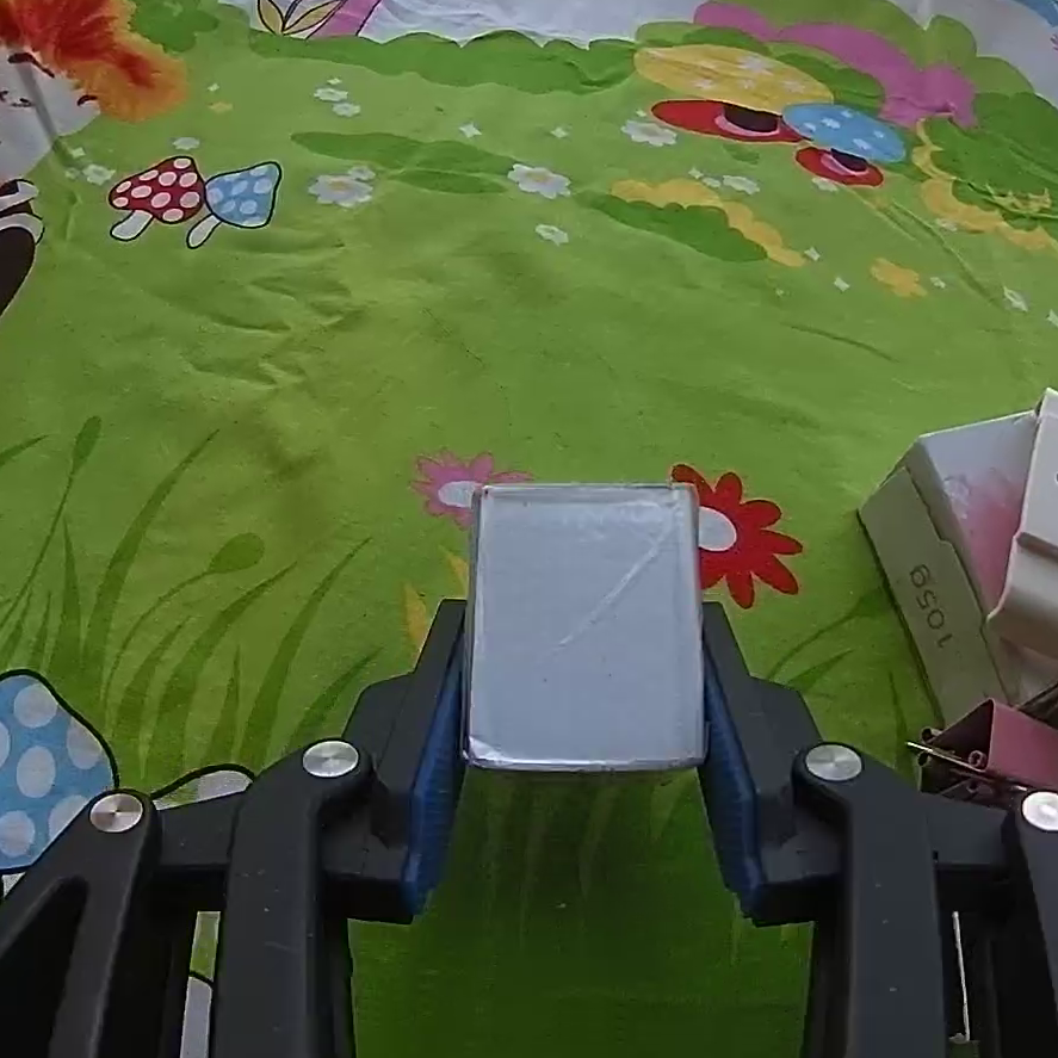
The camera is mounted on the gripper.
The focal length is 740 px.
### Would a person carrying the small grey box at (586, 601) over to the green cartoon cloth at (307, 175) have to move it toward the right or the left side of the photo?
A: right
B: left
B

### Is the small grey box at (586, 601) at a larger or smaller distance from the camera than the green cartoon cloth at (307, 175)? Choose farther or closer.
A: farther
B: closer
B

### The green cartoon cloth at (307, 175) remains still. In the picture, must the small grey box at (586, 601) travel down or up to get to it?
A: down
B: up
B

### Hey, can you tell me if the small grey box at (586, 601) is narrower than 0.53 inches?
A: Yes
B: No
B

